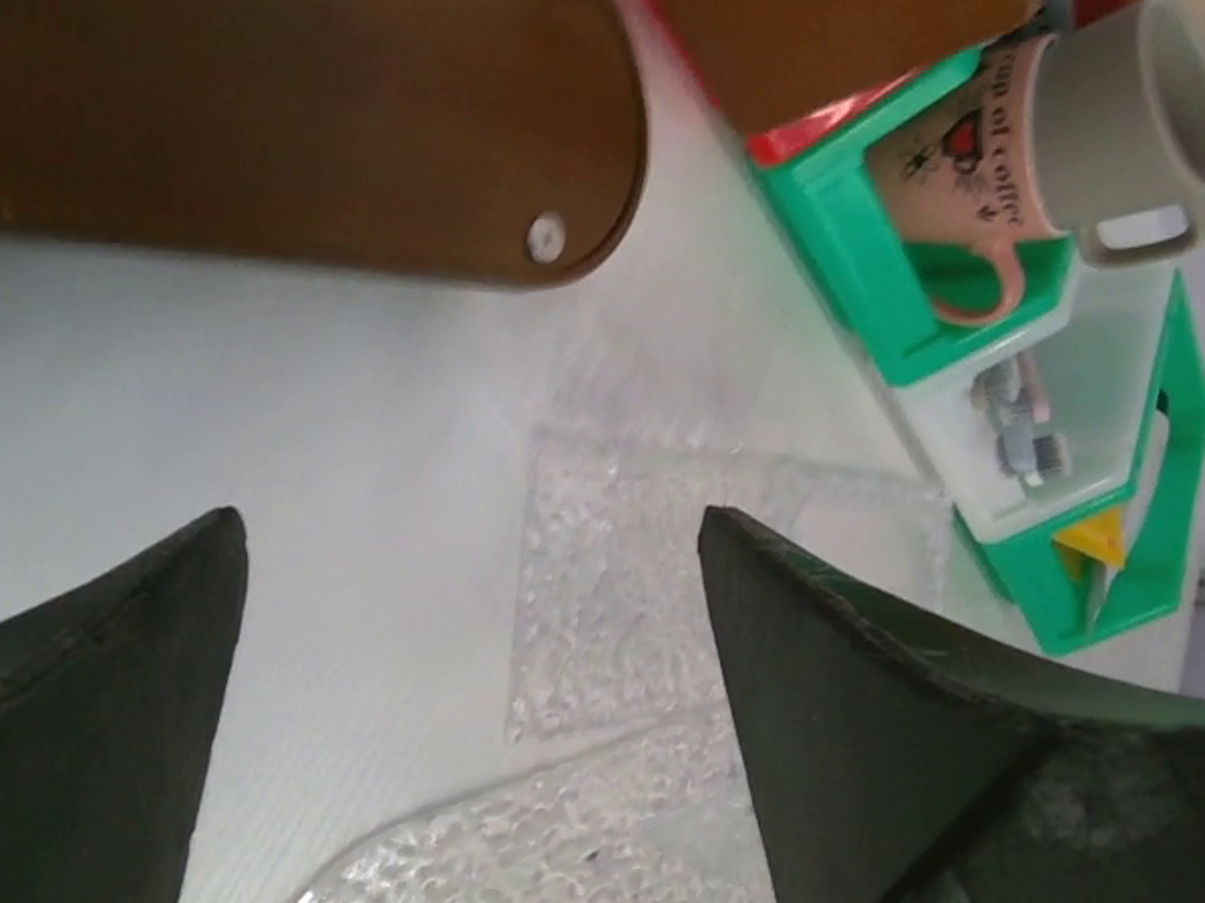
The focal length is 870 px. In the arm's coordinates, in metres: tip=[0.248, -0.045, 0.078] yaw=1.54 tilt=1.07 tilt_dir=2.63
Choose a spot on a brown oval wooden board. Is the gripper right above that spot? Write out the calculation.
Brown oval wooden board: pixel (320, 99)
Going straight down, the gripper lands at: (279, 500)
Error right in the picture: about -0.004 m
Error up in the picture: about 0.087 m
Picture right, in the arm's axes = (cos(yaw), sin(yaw)) = (cos(1.54), sin(1.54)) = (0.031, 1.000)
Picture up, in the arm's axes = (-sin(yaw), cos(yaw)) = (-1.000, 0.031)
Move = error right * picture right + error up * picture up = -0.004 * (0.031, 1.000) + 0.087 * (-1.000, 0.031) = (-0.087, -0.001) m
Goal = tip + move = (0.248, -0.045) + (-0.087, -0.001) = (0.161, -0.046) m
Distance to move = sqrt((-0.087)^2 + (-0.001)^2) = 0.087 m
Lined up (within 0.02 m)? 0.087 >= 0.02, so no
